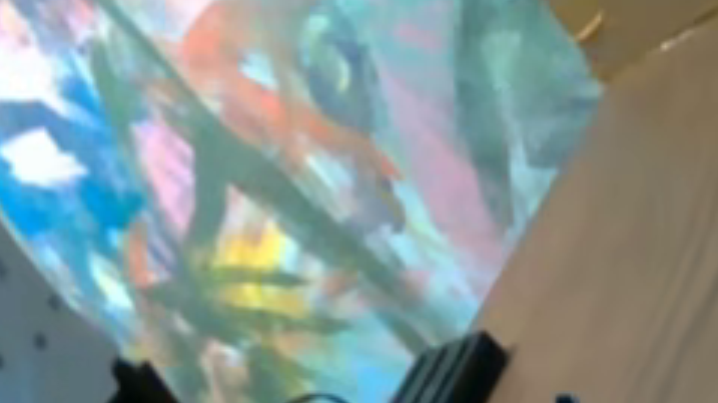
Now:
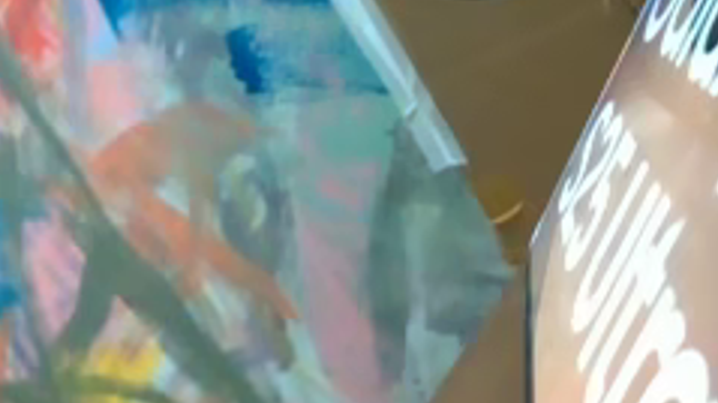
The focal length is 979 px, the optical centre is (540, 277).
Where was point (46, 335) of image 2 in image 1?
[175, 233]
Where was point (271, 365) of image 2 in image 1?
[386, 228]
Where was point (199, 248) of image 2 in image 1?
[294, 121]
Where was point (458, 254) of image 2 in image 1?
[546, 81]
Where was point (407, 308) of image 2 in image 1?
[505, 147]
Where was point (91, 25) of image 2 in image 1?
out of view
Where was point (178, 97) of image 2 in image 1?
out of view
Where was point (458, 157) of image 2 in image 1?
out of view
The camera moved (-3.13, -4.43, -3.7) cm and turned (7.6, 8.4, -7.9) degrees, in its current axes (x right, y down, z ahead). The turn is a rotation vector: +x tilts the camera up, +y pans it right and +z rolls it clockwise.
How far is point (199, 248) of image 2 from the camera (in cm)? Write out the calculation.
Match in image 1: (294, 121)
Lens distortion: small
Corrected for the turn = (294, 121) rotated by (-7.6, -8.4, 7.9) degrees = (156, 204)
Disparity in y = 204 - 248 = -44 px
Pixels from centre = 204 - 277 = -73 px
Depth = (focal length * move down - pixels from centre * move ahead) / disparity = (979 * (-4.43) - (-73) * (-3.7)) / (-44) = (-4336.97 - 270.1) / (-44) = -4607.07 / (-44) = 104.7 cm
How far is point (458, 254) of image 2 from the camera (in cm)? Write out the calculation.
Match in image 1: (546, 81)
Lens distortion: small
Corrected for the turn = (546, 81) rotated by (-7.6, -8.4, 7.9) degrees = (421, 205)
Disparity in y = 205 - 254 = -49 px
Pixels from centre = 205 - 277 = -72 px
Depth = (focal length * move down - pixels from centre * move ahead) / disparity = (979 * (-4.43) - (-72) * (-3.7)) / (-49) = (-4336.97 - 266.4) / (-49) = -4603.37 / (-49) = 93.9 cm
